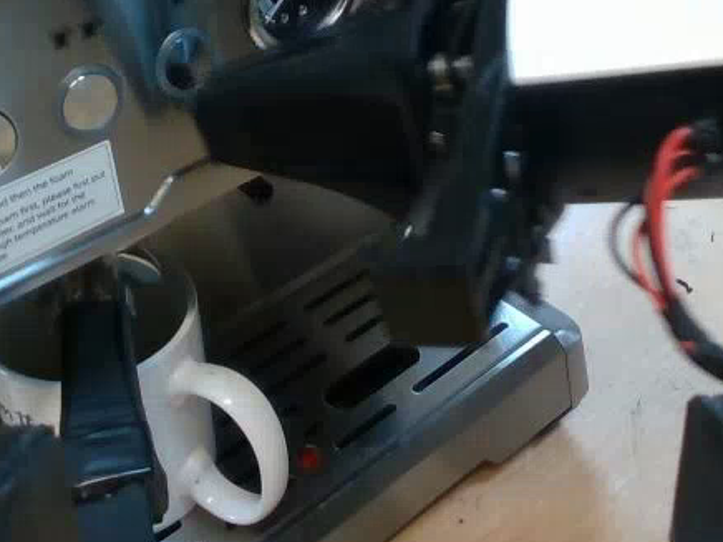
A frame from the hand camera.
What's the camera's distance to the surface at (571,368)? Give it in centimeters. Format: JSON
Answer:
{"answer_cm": 50.5}
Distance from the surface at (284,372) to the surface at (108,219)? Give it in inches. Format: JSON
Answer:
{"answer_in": 8.5}
